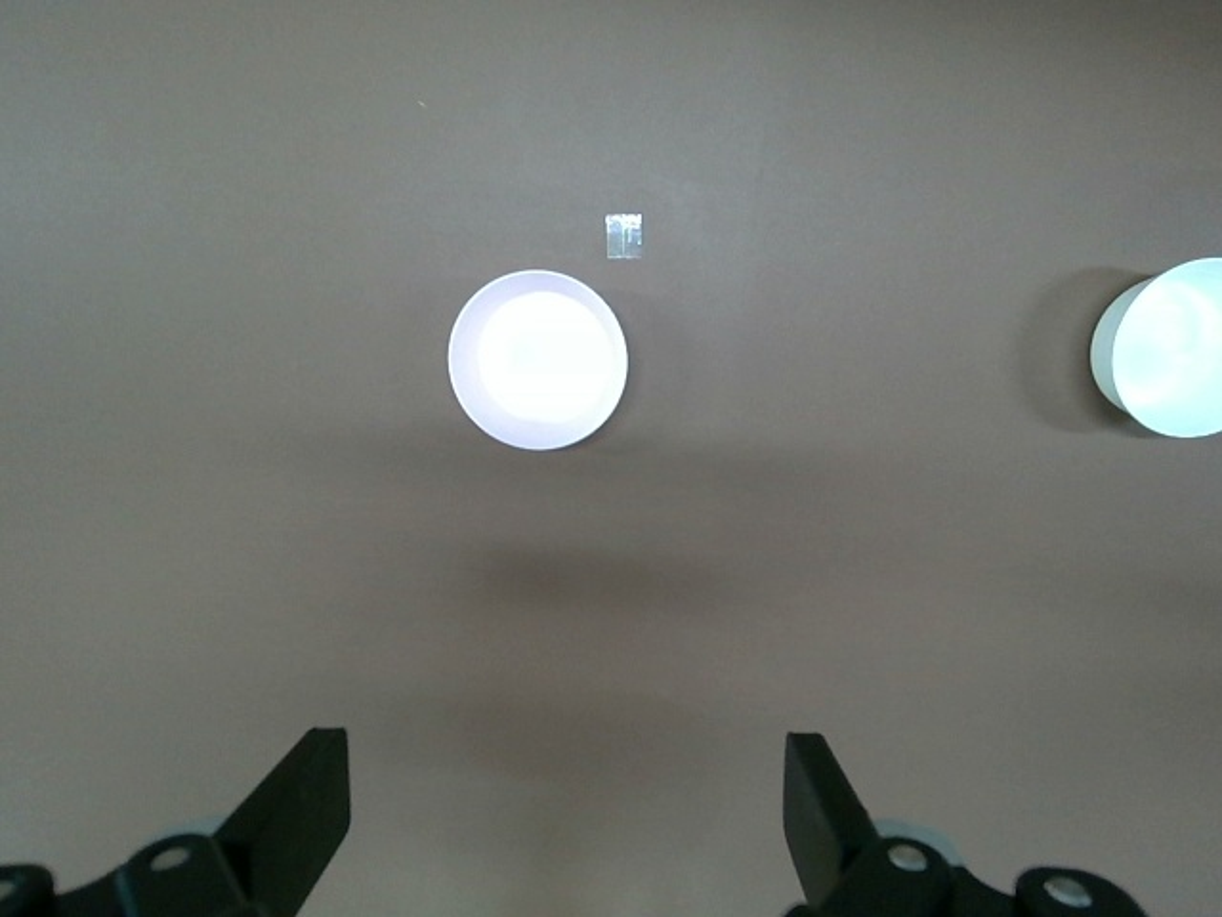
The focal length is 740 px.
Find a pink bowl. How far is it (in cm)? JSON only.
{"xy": [539, 360], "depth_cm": 53.8}
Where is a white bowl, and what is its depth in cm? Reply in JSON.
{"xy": [1165, 348], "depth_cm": 51.6}
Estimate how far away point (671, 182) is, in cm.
51.2
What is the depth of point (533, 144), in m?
0.508
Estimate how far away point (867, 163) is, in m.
0.506
